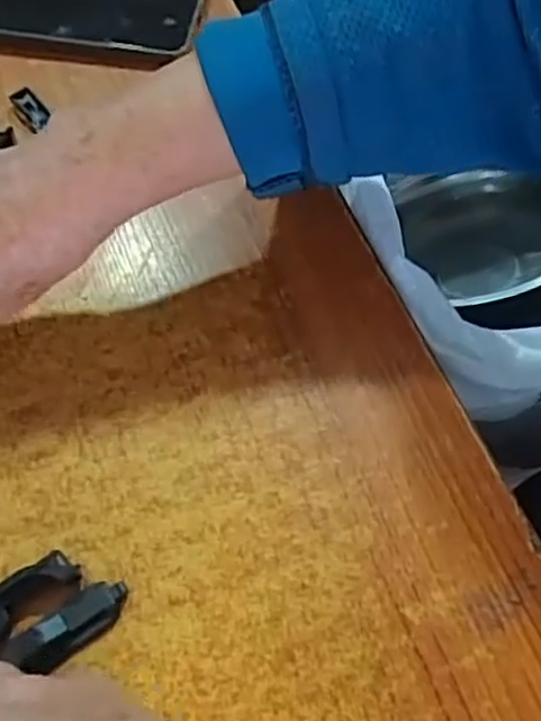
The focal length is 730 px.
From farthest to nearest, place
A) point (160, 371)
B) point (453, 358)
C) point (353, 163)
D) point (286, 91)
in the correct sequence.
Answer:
1. point (453, 358)
2. point (160, 371)
3. point (353, 163)
4. point (286, 91)

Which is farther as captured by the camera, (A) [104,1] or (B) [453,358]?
(A) [104,1]

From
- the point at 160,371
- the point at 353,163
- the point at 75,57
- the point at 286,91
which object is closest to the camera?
the point at 286,91

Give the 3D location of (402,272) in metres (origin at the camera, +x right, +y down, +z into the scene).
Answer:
(0.071, -0.048, 0.395)

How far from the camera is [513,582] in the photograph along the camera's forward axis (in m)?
0.316

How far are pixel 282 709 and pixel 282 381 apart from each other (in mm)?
142

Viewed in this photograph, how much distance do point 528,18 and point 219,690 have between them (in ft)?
0.948

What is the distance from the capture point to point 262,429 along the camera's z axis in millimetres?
347

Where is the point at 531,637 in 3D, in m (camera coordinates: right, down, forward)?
(0.108, 0.114, 0.306)

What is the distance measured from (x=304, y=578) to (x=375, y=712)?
58 mm

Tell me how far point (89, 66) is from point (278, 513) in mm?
304

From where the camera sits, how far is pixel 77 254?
1.029 feet

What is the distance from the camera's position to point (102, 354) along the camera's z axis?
0.365 meters

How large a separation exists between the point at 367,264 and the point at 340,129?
95 mm

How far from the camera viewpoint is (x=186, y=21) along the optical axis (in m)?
0.462

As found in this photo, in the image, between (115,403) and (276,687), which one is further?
(115,403)

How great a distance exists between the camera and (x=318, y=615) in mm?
311

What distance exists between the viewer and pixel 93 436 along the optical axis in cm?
34.6

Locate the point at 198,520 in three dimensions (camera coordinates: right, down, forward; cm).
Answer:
(-3.2, 7.1, 32.9)

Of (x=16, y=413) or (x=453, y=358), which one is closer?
(x=16, y=413)

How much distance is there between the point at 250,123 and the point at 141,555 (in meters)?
0.190

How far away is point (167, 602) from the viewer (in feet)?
1.027

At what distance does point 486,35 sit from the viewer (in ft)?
0.958
